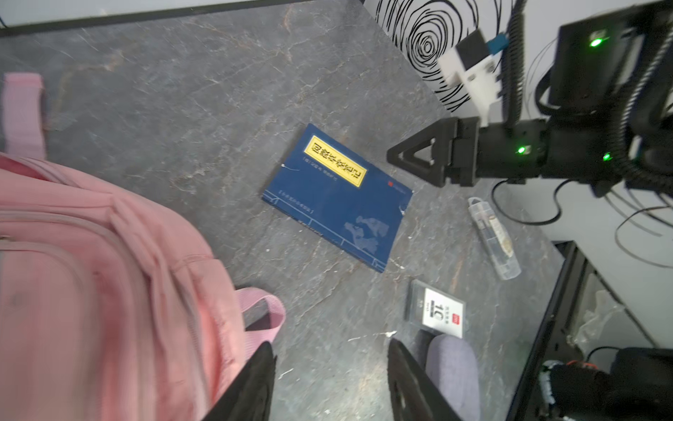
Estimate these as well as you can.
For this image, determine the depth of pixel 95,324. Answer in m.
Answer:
0.16 m
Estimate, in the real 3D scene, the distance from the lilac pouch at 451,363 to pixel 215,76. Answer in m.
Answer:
0.47 m
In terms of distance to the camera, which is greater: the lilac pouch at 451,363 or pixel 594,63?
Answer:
the lilac pouch at 451,363
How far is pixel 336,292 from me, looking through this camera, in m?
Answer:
0.30 m
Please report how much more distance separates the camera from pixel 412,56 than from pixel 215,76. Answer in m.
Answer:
0.25 m
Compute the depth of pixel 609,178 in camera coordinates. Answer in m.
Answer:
0.21 m
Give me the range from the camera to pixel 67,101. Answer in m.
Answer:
0.26 m
